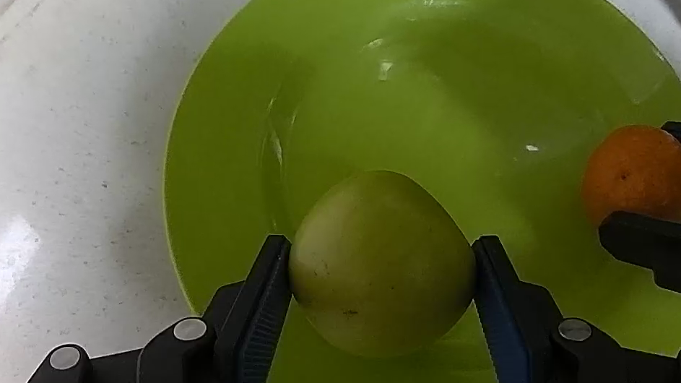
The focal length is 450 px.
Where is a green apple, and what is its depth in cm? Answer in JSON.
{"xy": [379, 264], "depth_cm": 9.5}
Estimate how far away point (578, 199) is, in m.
0.16
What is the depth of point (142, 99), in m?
0.18
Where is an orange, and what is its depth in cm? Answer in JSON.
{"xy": [635, 177], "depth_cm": 12.7}
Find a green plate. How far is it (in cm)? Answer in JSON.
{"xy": [458, 47], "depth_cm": 19.4}
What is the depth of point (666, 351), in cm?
12.0
